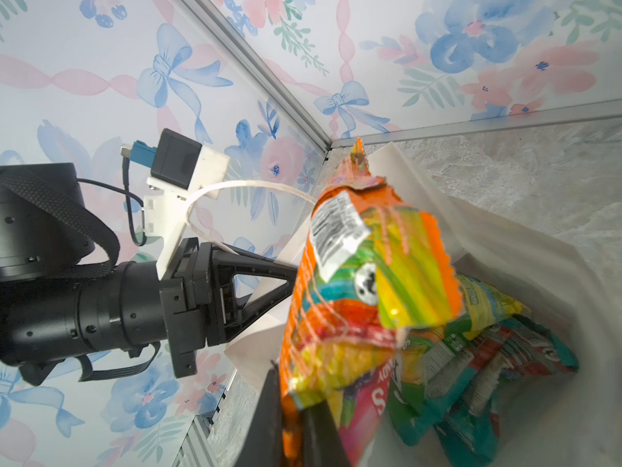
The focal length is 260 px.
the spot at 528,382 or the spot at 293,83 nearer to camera That's the spot at 528,382.
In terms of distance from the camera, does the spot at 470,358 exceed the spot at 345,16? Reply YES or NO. NO.
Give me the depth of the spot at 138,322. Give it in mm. The depth is 170 mm.
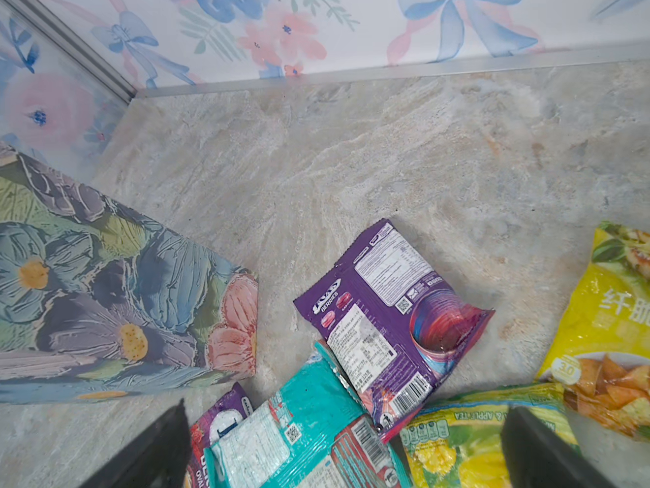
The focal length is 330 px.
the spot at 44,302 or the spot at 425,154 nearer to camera That's the spot at 44,302.
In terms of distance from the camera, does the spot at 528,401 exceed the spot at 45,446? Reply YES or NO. NO.
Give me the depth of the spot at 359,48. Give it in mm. The depth is 469 mm.
